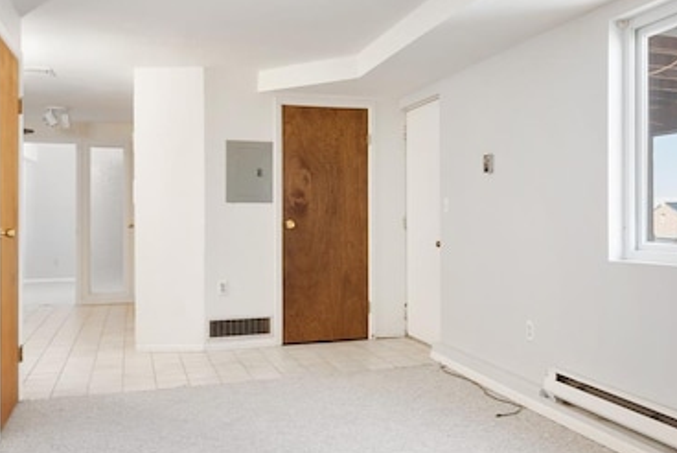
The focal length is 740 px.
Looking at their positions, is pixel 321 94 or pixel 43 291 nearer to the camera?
pixel 321 94

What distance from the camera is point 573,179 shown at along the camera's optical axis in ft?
12.0

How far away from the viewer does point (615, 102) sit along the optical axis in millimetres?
3373

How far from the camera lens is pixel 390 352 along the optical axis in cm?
572

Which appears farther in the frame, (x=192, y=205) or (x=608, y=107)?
(x=192, y=205)

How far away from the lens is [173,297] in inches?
236

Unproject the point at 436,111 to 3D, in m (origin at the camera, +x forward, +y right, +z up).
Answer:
(5.66, 0.76, 0.89)

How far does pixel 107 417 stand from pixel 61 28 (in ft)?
7.87

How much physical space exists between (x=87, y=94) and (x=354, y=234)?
2982 millimetres

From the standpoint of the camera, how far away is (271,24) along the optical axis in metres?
4.60

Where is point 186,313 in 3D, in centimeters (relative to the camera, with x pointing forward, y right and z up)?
(599, -119, -69)

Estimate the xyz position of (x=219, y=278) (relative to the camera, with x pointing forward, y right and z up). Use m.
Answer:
(6.05, -0.94, -0.42)

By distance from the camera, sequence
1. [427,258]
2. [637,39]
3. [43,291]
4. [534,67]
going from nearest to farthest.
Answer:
1. [637,39]
2. [534,67]
3. [427,258]
4. [43,291]

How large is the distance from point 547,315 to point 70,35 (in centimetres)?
348

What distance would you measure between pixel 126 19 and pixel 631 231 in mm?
3129

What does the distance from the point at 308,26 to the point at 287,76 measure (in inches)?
53.5

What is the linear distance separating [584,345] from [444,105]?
2287 mm

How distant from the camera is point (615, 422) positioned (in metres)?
3.24

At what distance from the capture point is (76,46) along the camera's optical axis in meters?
5.28

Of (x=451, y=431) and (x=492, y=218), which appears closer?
(x=451, y=431)

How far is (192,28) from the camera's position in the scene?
472 centimetres

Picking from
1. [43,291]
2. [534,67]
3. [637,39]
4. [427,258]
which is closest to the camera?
[637,39]

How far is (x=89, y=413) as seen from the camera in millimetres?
4123
